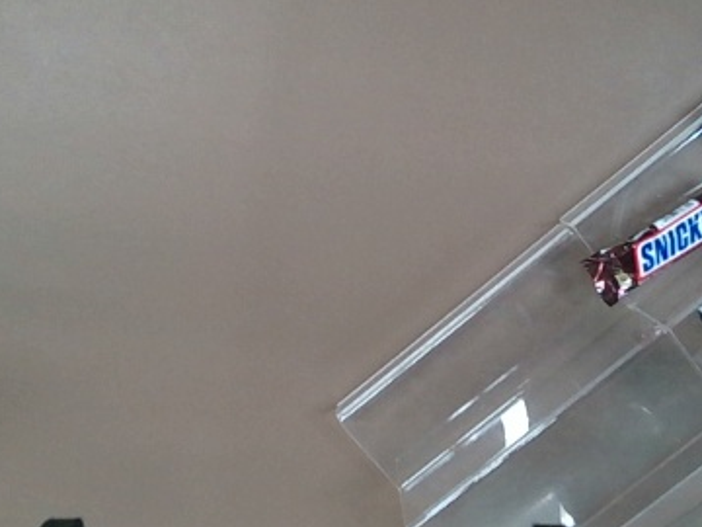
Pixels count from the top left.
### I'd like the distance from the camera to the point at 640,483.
0.611 meters

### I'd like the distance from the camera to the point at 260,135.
0.591 meters

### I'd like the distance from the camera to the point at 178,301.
0.610 meters

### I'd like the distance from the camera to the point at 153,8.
0.580 meters

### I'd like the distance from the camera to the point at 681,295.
0.571 meters

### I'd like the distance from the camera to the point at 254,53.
0.582 meters

